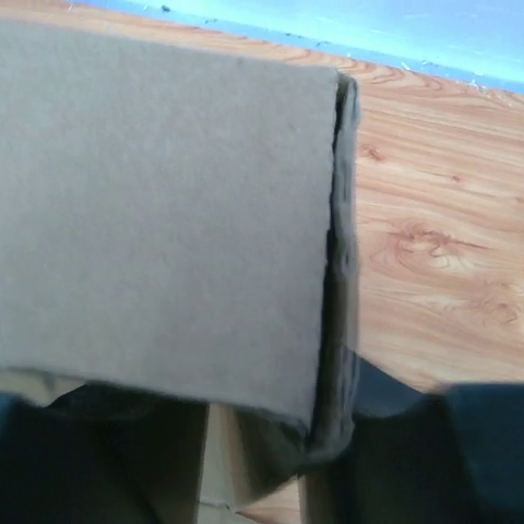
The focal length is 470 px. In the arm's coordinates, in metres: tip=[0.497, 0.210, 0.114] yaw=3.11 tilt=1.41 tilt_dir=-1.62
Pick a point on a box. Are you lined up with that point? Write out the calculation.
Box: pixel (74, 190)
Where the gripper would land if lowered vertically: (233, 315)
Error right in the image ≈ -0.025 m
Error up in the image ≈ -0.017 m (measured parallel to the ground, though from here the point appears above the landing spot)
Image right, in the arm's axes = (cos(yaw), sin(yaw)) = (cos(3.11), sin(3.11)) = (-1.000, 0.032)
Image up, in the arm's axes = (-sin(yaw), cos(yaw)) = (-0.032, -1.000)
Move = error right * image right + error up * image up = -0.025 * (-1.000, 0.032) + (-0.017) * (-0.032, -1.000) = (0.026, 0.016) m
Goal = tip + move = (0.497, 0.210) + (0.026, 0.016) = (0.523, 0.226) m
Distance to move = sqrt(0.026^2 + 0.016^2) = 0.031 m
Lined up (within 0.02 m)? 0.031 >= 0.02, so no
